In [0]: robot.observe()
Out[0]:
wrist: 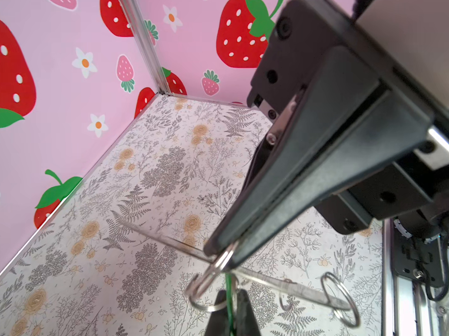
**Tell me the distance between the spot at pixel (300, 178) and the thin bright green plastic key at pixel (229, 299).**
2.1 inches

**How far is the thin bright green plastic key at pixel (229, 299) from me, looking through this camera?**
3.2 inches

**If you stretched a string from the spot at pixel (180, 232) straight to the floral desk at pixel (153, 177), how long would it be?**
6.8 inches

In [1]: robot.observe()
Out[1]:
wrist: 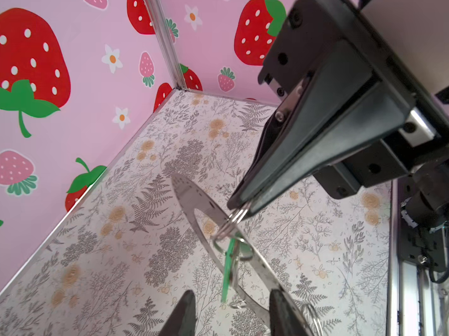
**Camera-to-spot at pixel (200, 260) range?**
17.1 inches

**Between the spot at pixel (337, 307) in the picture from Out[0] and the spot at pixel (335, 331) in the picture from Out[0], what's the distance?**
1.3 inches

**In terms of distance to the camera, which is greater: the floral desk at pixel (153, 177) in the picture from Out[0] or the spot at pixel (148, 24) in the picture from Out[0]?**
the spot at pixel (148, 24) in the picture from Out[0]

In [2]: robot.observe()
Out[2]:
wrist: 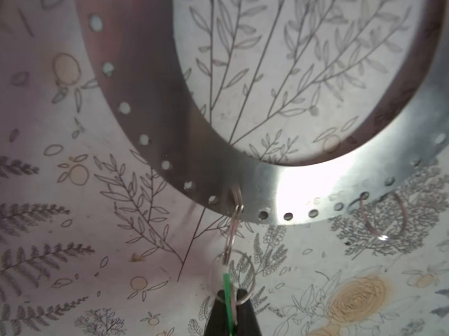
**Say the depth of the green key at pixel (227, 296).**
3.3 inches

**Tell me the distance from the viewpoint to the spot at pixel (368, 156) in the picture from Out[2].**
3.5 inches

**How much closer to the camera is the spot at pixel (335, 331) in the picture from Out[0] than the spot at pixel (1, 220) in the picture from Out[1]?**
5.8 inches

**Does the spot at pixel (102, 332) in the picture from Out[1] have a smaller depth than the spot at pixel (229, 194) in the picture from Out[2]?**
nope

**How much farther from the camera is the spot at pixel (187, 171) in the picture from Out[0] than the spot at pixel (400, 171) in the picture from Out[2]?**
18.1 inches

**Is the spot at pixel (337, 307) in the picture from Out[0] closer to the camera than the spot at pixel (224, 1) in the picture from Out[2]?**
nope

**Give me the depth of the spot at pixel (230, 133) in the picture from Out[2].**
3.2 inches

